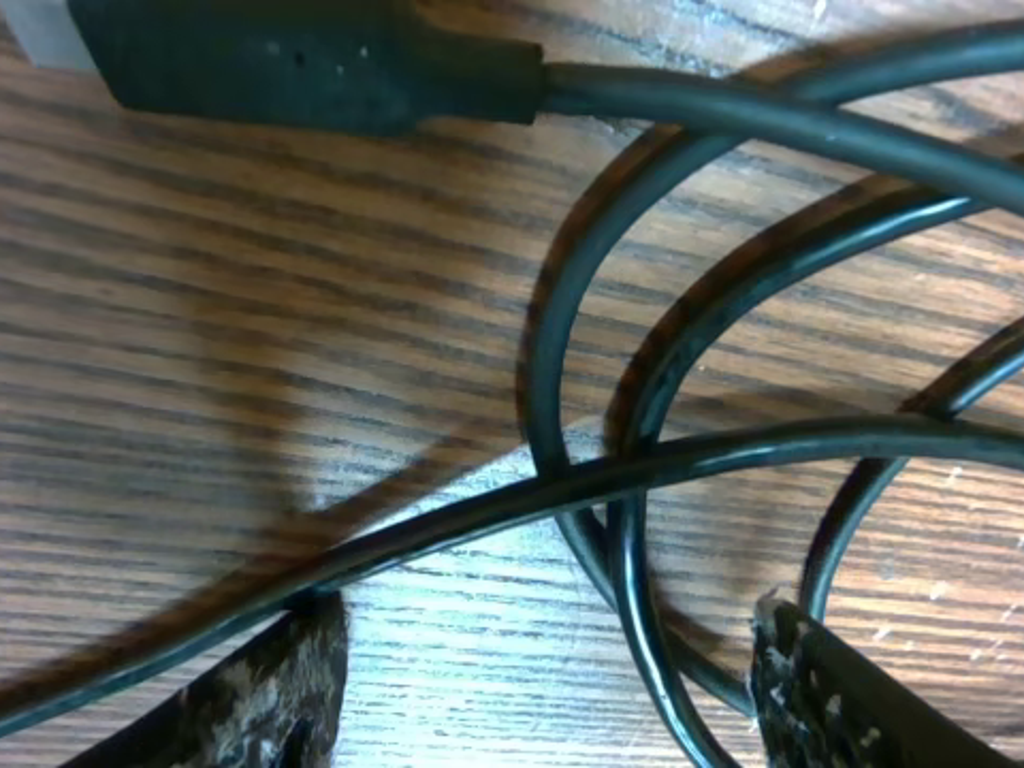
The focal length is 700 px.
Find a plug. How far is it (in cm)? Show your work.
Position in the image: (331, 65)
Edges: (73, 67), (542, 67)
Apparent size = 542 - 73 = 469 px
Physical size ≈ 4.2 cm
Depth = focal length * physical size / apparent size = 700 * 4.2 / 469 = 6.3 cm
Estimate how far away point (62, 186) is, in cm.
6.6
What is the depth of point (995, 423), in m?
0.09
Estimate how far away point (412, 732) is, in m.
0.11
